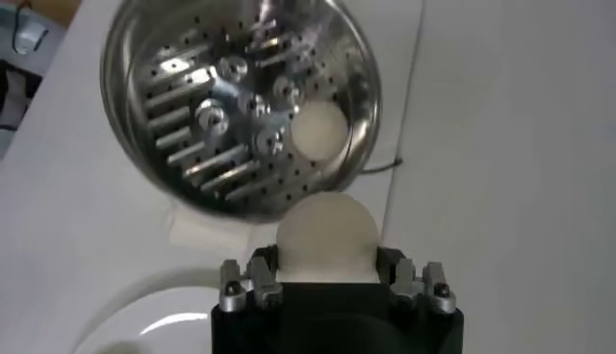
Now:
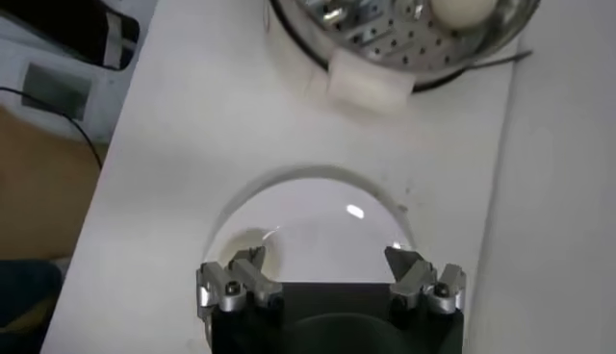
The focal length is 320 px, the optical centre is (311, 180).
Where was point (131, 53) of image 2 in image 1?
hidden
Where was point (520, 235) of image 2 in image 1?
hidden
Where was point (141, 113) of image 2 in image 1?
[1, 220]
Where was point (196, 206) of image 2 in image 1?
[57, 319]
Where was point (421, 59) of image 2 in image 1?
[280, 188]
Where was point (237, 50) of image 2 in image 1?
[119, 153]
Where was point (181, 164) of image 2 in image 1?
[43, 274]
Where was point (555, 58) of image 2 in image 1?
[427, 162]
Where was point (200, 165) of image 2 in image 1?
[67, 274]
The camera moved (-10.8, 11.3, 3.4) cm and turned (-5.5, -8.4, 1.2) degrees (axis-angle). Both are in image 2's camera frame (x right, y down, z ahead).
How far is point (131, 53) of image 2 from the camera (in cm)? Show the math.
In image 1: hidden, so can't triangulate
Depth by eye ≈ 93.6 cm
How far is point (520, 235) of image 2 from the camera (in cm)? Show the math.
In image 1: hidden, so can't triangulate
Depth by eye ≈ 48.2 cm
